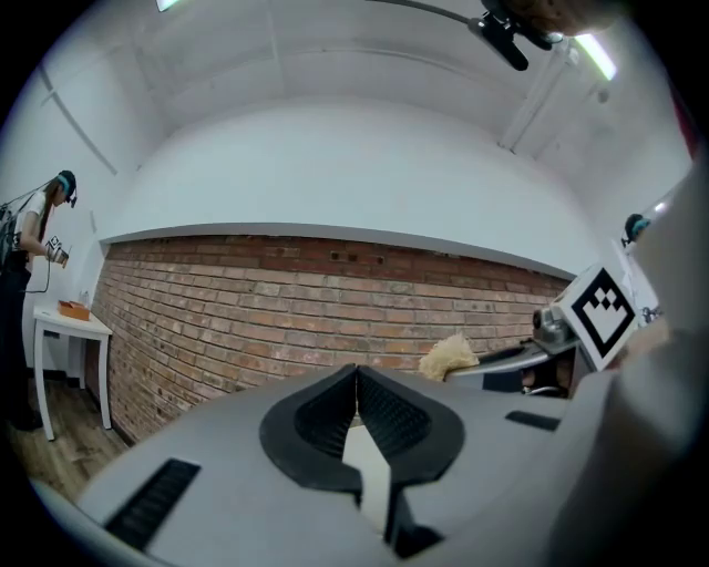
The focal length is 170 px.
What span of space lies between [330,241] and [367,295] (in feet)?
0.948

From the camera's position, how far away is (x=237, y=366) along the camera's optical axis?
540mm

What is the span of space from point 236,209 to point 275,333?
550 millimetres

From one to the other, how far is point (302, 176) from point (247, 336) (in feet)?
2.397

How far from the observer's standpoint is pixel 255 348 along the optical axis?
568 millimetres

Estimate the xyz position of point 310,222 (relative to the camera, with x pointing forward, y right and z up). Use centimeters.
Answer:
(59.3, -16.4, 22.8)

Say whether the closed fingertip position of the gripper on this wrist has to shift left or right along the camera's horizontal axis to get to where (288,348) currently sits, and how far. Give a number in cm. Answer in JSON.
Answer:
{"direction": "left", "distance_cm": 25.5}

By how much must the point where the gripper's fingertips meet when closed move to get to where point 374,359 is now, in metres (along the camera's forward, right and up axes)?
(0.474, 0.067, -0.230)

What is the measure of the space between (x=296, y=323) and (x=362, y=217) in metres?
0.479

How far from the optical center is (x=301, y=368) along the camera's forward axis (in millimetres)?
559

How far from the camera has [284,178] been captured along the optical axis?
26.23 inches

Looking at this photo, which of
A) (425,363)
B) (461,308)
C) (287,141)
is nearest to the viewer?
(425,363)

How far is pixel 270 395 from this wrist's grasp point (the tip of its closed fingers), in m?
0.066

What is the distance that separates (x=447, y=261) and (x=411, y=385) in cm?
79.1

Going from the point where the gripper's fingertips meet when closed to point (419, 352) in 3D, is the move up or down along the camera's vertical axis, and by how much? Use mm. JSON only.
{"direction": "down", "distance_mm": 218}

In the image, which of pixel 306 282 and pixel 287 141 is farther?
pixel 287 141

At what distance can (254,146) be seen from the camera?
2.512 ft

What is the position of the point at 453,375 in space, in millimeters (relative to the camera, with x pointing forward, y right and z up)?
(141, 99, -93)

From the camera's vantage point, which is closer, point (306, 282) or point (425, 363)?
point (425, 363)

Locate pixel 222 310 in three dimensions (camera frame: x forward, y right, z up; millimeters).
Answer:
(604, -568, -119)

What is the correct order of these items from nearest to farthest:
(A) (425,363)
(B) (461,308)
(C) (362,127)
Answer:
(A) (425,363) → (B) (461,308) → (C) (362,127)

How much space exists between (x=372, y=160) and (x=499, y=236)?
738 mm

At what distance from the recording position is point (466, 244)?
2.014 ft

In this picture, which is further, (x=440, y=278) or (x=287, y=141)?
(x=287, y=141)

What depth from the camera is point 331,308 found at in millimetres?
637

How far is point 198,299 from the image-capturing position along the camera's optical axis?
2.000 ft

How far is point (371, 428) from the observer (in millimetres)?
83
